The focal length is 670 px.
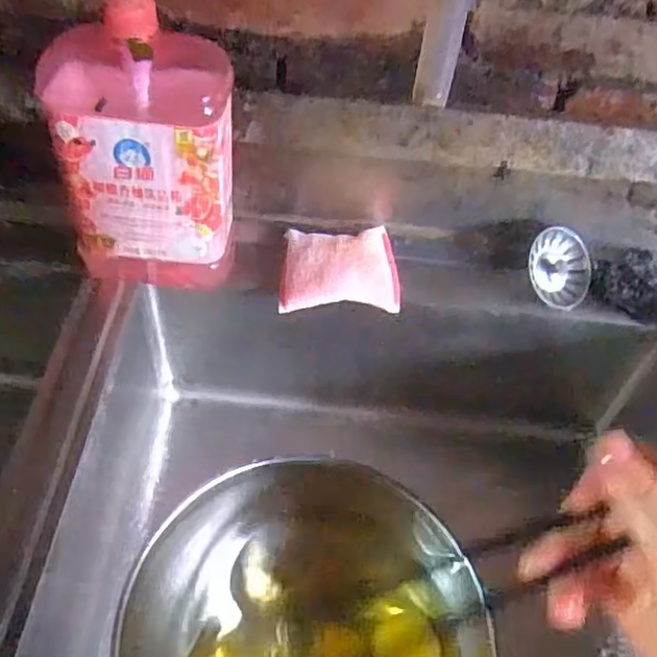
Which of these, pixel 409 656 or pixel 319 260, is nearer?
pixel 409 656

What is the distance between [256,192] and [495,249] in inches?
9.17

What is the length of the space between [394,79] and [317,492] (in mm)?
382

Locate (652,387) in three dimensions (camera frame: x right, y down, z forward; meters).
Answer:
(0.305, 0.056, 0.627)

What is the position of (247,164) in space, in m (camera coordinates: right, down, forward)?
(-0.074, -0.150, 0.609)

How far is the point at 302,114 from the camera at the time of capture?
584 mm

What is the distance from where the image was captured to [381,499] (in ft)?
1.018

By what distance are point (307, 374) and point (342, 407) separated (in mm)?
62

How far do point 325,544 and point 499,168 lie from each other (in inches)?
15.91

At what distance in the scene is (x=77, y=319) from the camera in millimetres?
576

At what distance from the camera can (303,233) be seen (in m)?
0.634

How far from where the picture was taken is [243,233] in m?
0.641

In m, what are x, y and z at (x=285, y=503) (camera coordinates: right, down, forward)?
(-0.020, 0.080, 0.303)

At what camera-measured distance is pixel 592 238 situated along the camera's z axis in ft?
2.097

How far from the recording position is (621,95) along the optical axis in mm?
569

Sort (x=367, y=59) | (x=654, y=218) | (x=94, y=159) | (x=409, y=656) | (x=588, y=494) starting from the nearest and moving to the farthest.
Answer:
(x=588, y=494), (x=409, y=656), (x=94, y=159), (x=367, y=59), (x=654, y=218)

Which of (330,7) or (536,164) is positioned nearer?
(330,7)

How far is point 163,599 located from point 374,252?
0.401 m

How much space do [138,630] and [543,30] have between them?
0.508 m

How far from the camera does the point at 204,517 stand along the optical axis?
11.70 inches

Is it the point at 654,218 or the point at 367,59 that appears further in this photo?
the point at 654,218

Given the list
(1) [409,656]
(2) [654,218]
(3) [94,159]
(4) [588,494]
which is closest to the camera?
(4) [588,494]

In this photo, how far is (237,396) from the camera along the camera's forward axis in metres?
0.766
